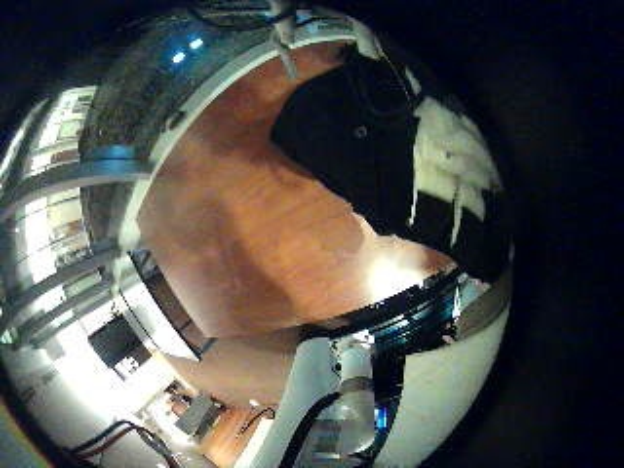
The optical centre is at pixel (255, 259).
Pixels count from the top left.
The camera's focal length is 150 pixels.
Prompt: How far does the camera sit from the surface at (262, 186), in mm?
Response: 275 mm.

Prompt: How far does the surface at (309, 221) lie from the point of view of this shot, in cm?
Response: 26.4 cm.

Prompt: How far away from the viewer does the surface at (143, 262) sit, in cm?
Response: 155.9 cm.

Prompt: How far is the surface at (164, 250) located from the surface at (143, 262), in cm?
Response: 151.4 cm.

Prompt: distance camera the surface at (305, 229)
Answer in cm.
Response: 27.2 cm.

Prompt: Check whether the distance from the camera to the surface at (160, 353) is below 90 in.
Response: No.

